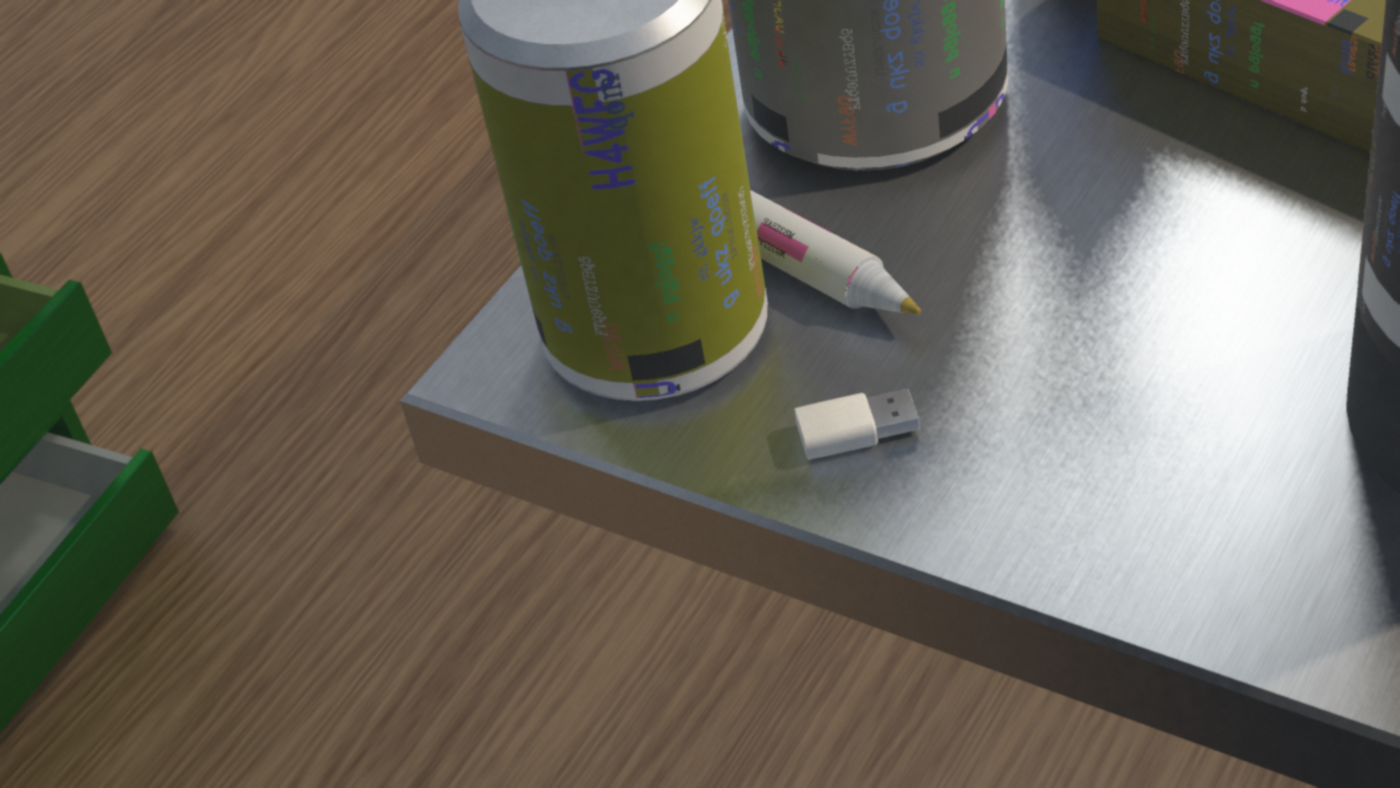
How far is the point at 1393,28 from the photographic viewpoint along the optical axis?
481mm

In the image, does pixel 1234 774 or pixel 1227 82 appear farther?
pixel 1234 774

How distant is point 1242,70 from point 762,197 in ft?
0.50

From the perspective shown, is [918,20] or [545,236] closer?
[545,236]

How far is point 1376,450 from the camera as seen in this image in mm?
555

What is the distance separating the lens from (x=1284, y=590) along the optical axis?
537mm

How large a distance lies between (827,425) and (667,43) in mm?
115

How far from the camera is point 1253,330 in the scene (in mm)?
602

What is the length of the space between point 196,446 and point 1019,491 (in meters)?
1.44

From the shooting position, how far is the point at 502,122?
555mm

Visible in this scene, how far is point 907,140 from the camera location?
658mm

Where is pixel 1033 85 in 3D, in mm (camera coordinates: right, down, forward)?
(105, -97, 692)

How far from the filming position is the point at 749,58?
2.173 ft

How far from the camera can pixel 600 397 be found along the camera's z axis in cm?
61.8

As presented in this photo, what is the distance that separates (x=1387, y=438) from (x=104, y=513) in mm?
1365

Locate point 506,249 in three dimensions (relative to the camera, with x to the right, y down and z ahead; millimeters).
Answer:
(-181, -135, 2049)

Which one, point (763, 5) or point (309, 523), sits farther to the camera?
point (309, 523)
